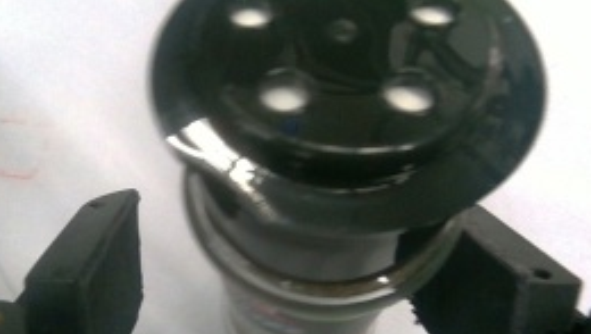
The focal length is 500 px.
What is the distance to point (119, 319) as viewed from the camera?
2.98 inches

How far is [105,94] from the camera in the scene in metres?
0.181

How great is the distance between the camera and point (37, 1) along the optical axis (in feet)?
0.675

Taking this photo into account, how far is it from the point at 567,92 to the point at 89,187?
0.169 metres

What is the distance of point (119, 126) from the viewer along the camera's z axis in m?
0.173

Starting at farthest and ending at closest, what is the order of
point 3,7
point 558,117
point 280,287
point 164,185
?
point 3,7, point 558,117, point 164,185, point 280,287

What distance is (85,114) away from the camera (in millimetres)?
175

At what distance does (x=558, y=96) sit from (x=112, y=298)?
0.561ft

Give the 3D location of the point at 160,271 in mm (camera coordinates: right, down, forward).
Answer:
(-41, 32, 145)

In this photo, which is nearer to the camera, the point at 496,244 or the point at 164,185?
the point at 496,244

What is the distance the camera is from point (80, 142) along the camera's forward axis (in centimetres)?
16.9

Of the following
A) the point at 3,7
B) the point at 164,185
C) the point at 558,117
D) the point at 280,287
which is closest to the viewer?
the point at 280,287

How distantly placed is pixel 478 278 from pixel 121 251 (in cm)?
5.6

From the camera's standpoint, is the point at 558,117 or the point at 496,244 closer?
the point at 496,244

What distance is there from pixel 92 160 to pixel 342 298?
0.126 meters

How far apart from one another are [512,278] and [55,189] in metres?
0.141

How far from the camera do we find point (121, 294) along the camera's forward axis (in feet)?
0.252

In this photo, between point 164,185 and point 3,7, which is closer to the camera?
point 164,185

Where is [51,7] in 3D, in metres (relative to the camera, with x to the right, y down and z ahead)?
(-0.105, -0.068, 0.204)

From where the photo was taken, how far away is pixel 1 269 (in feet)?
0.468

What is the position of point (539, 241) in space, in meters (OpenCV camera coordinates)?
(0.072, 0.023, 0.157)

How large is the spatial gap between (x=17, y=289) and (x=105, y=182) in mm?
44

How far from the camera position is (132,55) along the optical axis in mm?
191
